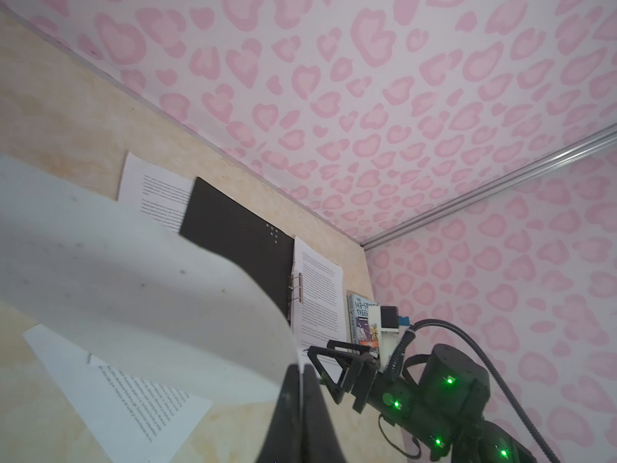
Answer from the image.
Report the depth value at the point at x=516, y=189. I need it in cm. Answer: I'd say 80.1 centimetres.
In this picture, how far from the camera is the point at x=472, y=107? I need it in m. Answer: Close to 0.611 metres.
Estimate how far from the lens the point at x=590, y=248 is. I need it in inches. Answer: Depth: 26.2 inches.
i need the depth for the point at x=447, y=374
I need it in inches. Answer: Its depth is about 13.0 inches.
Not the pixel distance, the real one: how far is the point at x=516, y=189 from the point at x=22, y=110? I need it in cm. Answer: Around 110.4 centimetres, point to point.
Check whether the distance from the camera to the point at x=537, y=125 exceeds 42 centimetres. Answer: Yes.
